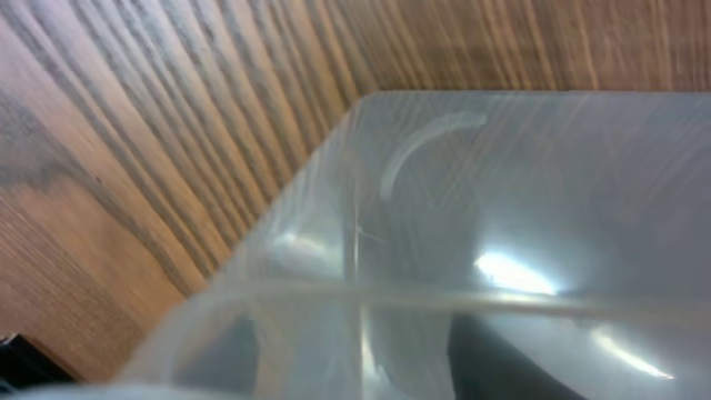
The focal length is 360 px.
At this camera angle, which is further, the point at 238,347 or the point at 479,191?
the point at 479,191

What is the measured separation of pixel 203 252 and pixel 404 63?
0.105 metres

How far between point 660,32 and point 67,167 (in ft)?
0.618

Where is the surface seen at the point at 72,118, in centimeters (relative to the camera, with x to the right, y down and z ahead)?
(-9.6, -2.8, 12.1)

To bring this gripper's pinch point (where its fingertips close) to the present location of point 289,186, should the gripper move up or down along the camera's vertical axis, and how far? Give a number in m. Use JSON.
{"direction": "up", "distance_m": 0.039}

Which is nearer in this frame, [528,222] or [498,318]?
[528,222]

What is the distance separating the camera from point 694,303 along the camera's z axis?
4.49 inches

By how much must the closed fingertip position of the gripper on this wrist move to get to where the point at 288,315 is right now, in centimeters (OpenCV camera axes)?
(-2.7, 1.3, 5.2)

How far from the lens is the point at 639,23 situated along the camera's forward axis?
0.278 feet

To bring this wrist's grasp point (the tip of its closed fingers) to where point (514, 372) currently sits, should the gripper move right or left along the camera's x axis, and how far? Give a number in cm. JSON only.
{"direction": "right", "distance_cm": 2.9}

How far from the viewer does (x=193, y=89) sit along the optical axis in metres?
0.110

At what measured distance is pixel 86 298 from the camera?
173 mm

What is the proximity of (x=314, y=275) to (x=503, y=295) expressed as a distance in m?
0.067

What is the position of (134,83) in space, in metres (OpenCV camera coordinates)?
(-0.069, -0.037, 0.112)

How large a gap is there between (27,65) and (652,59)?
0.180 m

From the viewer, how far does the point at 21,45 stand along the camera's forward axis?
0.111m

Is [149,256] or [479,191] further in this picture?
[149,256]

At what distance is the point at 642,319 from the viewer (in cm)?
12.0

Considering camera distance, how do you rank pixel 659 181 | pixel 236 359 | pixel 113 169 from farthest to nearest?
1. pixel 113 169
2. pixel 659 181
3. pixel 236 359

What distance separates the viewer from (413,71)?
98 mm

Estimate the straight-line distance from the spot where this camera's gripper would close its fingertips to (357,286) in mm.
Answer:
38

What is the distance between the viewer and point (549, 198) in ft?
0.343

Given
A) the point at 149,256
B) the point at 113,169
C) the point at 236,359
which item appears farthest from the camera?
the point at 149,256

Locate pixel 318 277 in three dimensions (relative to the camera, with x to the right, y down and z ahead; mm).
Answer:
(-14, 28, 134)

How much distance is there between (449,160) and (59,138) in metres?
0.134

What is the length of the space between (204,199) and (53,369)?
0.177 m

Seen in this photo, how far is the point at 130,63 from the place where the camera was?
109mm
